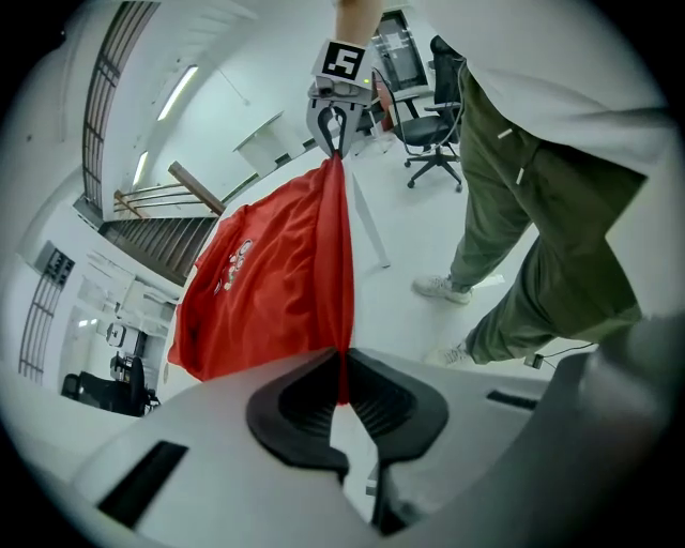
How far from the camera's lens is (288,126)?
78.80 inches

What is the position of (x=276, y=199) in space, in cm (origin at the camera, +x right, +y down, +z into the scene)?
(-14.7, -16.6, 34.0)

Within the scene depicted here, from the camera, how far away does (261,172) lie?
2613mm

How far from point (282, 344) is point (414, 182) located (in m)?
1.607

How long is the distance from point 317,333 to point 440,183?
5.120 ft

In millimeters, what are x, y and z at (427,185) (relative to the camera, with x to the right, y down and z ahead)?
(751, -745, 1200)

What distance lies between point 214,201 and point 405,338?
3.203 metres

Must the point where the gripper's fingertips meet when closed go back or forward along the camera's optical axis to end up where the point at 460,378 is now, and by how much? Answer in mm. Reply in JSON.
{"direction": "back", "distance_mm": 58}

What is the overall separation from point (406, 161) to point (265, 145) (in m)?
2.586

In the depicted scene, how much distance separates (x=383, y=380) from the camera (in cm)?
6.7

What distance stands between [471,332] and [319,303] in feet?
2.222

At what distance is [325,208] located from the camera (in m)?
0.208

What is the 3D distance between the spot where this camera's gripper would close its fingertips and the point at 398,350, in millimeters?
792

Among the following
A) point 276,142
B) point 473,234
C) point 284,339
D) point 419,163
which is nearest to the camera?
point 284,339

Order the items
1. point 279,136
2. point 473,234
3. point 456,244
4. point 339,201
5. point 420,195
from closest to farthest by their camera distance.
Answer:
1. point 339,201
2. point 473,234
3. point 456,244
4. point 420,195
5. point 279,136

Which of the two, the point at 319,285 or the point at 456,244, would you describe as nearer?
the point at 319,285

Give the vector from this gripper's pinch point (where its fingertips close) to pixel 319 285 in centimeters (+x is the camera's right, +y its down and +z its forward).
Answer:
(-2.8, -4.0, 4.4)

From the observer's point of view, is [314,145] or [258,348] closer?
[258,348]

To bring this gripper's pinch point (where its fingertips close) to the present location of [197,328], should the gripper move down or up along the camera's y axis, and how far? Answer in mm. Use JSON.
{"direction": "down", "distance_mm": 49}

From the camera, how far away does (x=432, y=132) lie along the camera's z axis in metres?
0.865

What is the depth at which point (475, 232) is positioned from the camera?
13.54 inches

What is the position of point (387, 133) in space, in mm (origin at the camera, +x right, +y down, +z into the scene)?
(757, -2215, 2056)

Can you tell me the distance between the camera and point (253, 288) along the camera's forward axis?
0.687 feet

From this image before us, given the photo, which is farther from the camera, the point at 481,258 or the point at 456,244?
the point at 456,244

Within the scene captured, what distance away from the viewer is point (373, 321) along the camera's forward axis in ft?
2.917

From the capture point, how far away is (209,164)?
2.549m

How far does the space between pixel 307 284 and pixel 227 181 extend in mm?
4353
